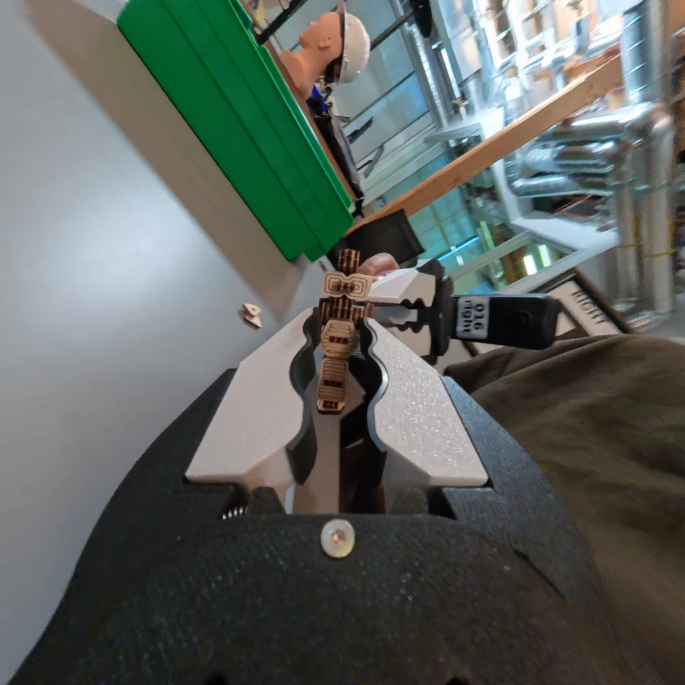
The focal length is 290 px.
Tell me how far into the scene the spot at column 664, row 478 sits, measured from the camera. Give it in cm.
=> around 20.6 cm
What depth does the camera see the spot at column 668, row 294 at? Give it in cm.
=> around 225.9 cm
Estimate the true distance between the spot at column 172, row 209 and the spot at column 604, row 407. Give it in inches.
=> around 15.6 in
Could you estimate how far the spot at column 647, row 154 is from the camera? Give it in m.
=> around 1.800 m
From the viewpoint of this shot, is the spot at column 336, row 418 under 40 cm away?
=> yes
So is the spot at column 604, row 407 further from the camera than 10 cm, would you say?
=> yes
